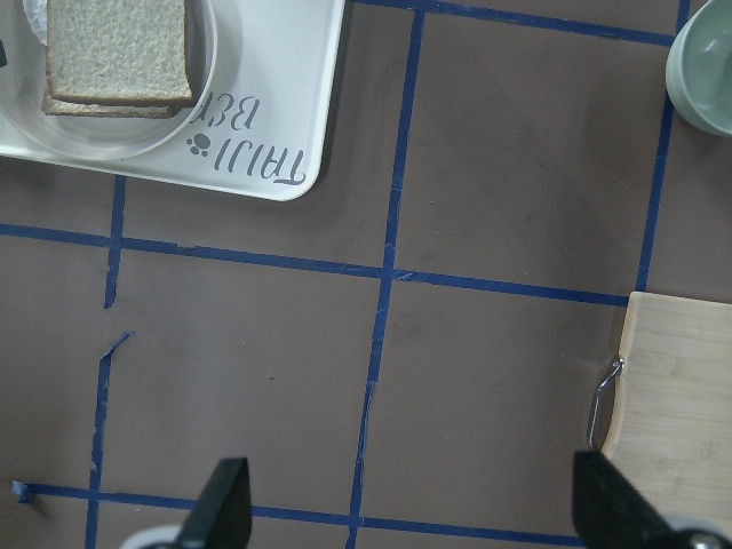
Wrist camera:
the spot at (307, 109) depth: 18.3 in
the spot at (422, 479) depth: 19.7 in
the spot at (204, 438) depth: 19.2 in
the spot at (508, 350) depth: 19.4 in
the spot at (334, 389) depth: 19.3 in
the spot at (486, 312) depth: 19.3 in
